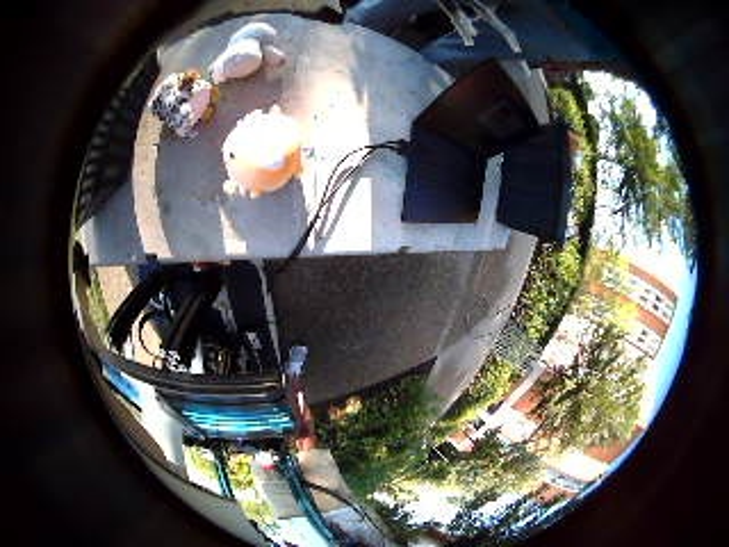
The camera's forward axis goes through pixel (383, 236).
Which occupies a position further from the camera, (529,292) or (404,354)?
(529,292)

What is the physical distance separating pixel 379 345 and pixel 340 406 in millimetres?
927

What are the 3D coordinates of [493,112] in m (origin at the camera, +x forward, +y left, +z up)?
(0.275, -0.253, 0.315)

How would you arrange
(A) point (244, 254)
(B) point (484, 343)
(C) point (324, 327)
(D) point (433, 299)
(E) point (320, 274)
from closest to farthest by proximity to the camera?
(A) point (244, 254) → (E) point (320, 274) → (C) point (324, 327) → (D) point (433, 299) → (B) point (484, 343)

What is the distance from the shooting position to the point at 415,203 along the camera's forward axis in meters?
0.411

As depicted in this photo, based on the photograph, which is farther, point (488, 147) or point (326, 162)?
point (488, 147)

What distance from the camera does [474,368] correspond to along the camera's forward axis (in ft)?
10.539

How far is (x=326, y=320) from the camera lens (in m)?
0.975

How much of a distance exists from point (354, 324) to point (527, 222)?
3.623ft

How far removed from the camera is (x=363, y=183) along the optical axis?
1.137 feet

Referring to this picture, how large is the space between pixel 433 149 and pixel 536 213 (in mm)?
457

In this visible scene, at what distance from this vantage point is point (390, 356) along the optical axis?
1394 mm

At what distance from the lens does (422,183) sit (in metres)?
0.401

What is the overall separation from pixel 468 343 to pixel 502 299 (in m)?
0.955

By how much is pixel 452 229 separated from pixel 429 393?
6.407ft

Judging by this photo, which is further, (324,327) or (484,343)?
(484,343)

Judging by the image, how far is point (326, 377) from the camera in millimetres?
1112

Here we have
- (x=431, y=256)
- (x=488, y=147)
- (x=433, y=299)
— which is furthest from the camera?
(x=433, y=299)

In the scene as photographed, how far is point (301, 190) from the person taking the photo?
0.290 m

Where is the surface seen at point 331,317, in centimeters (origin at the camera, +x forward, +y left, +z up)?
(98.6, 30.6, -40.4)

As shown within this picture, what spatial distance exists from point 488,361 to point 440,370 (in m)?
2.654

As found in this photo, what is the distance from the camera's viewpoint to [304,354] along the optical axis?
2.960 feet

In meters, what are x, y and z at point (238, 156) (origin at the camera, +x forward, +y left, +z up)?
(0.157, 0.182, 0.120)
